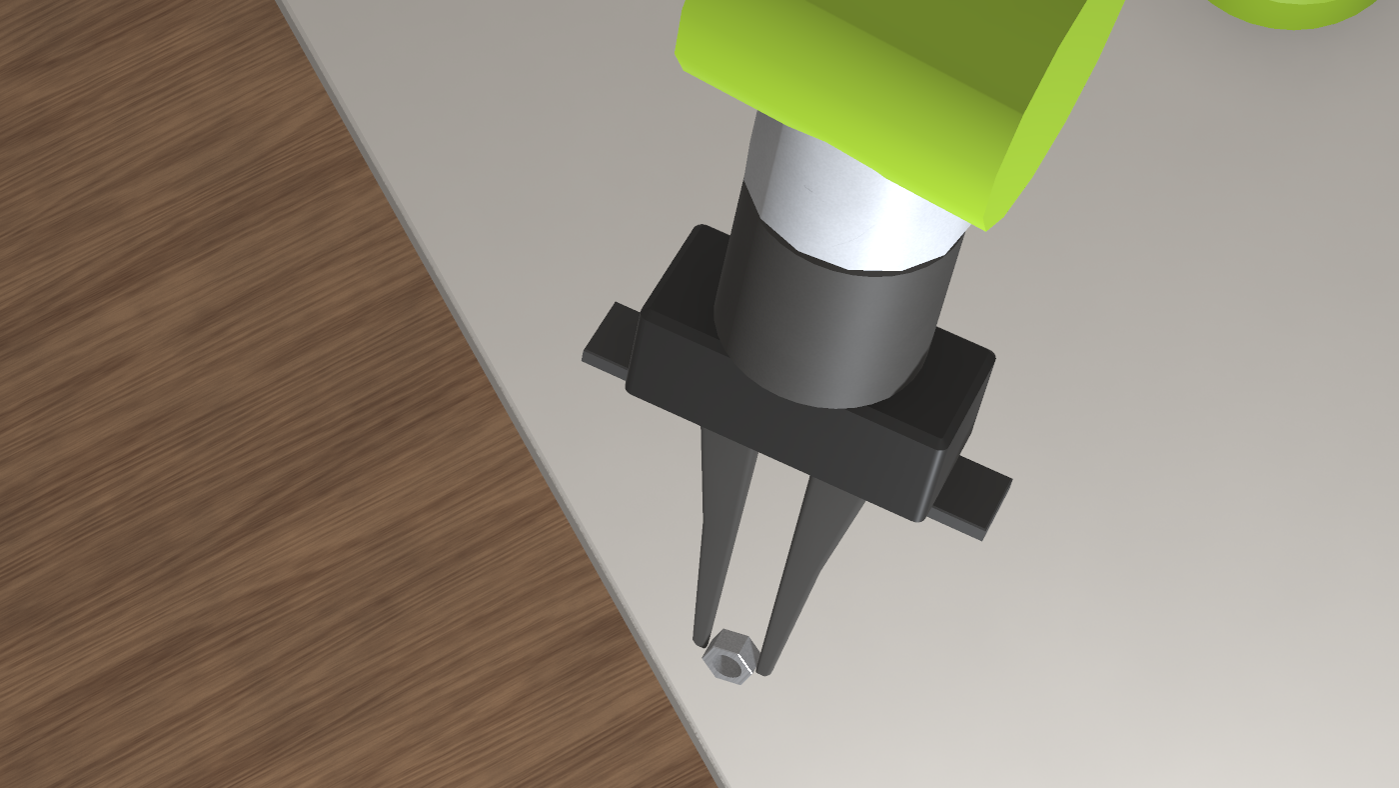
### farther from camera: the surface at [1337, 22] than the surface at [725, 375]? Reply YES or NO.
YES.

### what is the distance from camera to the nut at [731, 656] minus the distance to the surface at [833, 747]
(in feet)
-1.1 feet.

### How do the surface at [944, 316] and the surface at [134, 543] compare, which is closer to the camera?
The surface at [944, 316].

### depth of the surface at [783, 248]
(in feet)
3.2 feet.

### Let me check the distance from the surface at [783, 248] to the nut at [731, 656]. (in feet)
0.7 feet.

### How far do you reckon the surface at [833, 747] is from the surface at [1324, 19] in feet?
1.3 feet.

